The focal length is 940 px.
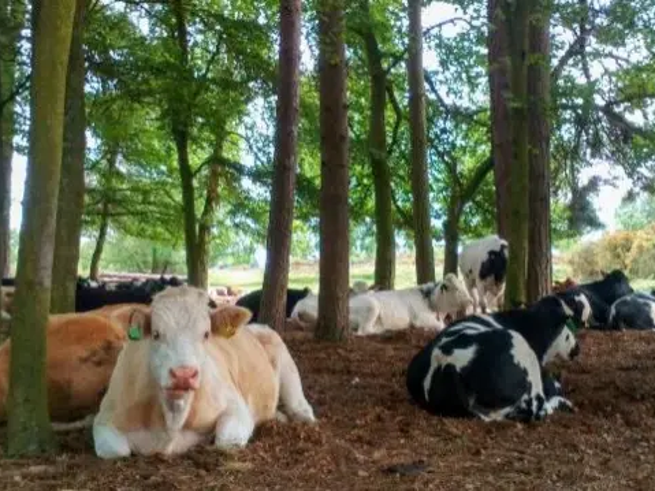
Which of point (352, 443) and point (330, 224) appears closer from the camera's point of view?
point (352, 443)

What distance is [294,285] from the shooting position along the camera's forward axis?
37.9 metres

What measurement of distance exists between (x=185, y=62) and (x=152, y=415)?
10.8m

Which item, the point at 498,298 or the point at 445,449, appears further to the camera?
the point at 498,298

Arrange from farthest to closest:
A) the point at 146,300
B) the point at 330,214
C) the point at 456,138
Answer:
the point at 456,138 → the point at 146,300 → the point at 330,214

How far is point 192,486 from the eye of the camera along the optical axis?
4999 mm

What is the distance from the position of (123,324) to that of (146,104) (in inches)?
289

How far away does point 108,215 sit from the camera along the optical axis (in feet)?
83.1

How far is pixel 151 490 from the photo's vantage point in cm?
492

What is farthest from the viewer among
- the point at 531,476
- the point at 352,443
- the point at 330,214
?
the point at 330,214

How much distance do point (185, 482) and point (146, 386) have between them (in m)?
0.91

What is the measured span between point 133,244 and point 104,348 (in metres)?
40.6

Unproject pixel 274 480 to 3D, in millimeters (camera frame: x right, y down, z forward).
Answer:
(-294, 1296, 5175)

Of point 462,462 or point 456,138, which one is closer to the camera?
point 462,462

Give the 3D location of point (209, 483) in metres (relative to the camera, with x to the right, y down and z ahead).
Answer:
(-0.63, 1.28, 5.07)

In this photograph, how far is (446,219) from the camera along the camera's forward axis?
24.3 meters

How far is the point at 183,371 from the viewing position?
548 cm

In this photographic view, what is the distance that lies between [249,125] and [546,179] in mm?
8980

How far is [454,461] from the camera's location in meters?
5.66

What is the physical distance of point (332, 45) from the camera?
37.3ft

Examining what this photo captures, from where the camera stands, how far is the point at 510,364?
728cm

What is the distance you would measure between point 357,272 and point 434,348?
42.0 meters

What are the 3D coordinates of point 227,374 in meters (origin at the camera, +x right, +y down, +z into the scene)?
(-0.68, 0.88, 6.42)
